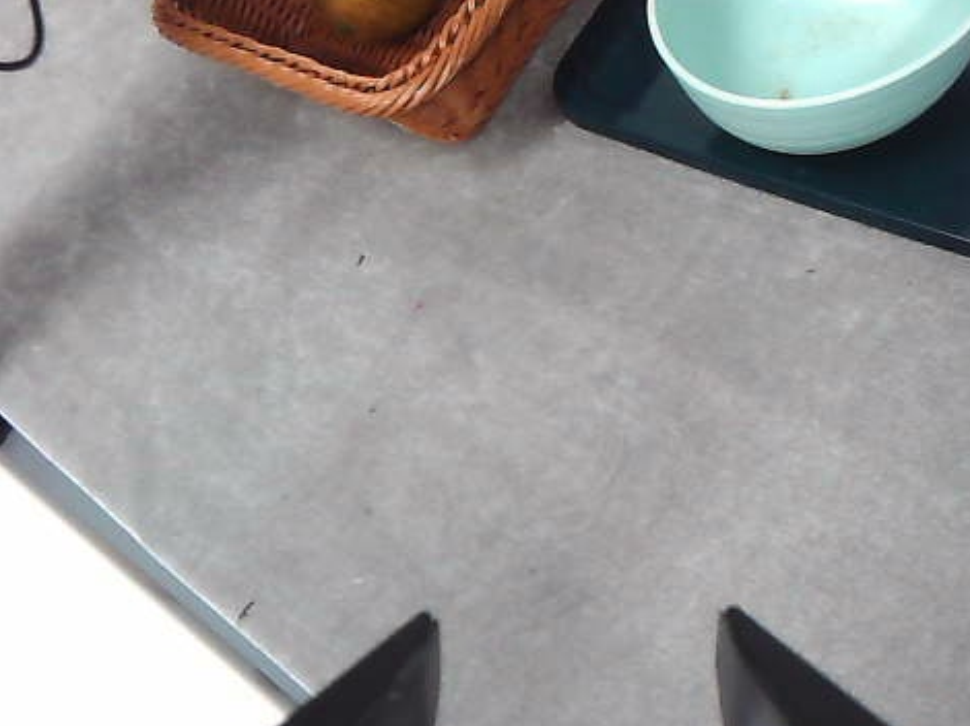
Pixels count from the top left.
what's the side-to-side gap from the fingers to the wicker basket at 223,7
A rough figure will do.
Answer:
left by 17 cm
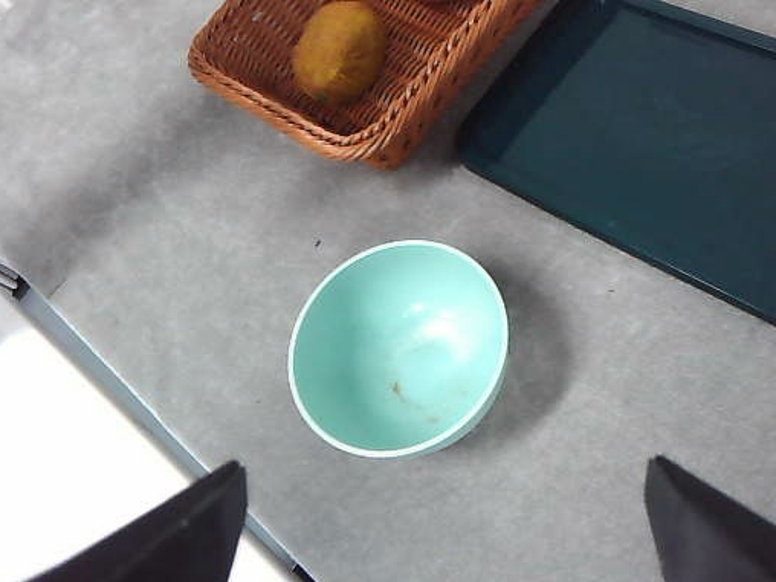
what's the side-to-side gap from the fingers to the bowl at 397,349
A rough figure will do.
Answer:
left by 3 cm
